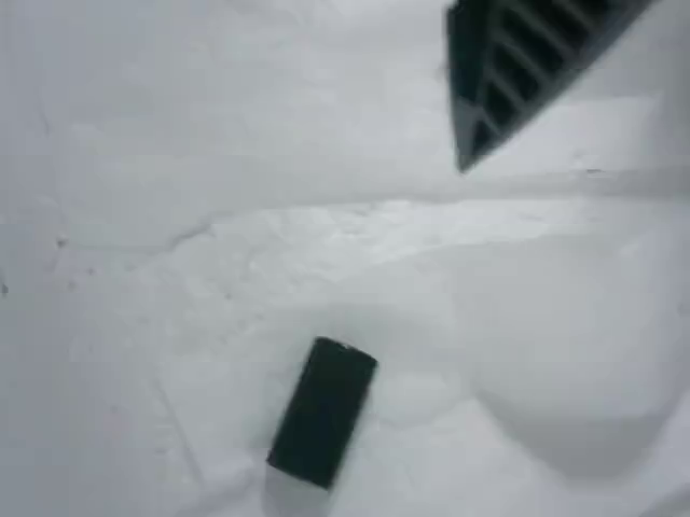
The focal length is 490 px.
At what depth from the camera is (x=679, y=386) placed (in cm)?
22.0

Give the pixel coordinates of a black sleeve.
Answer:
(325, 414)

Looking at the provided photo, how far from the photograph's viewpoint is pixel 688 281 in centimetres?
21.5
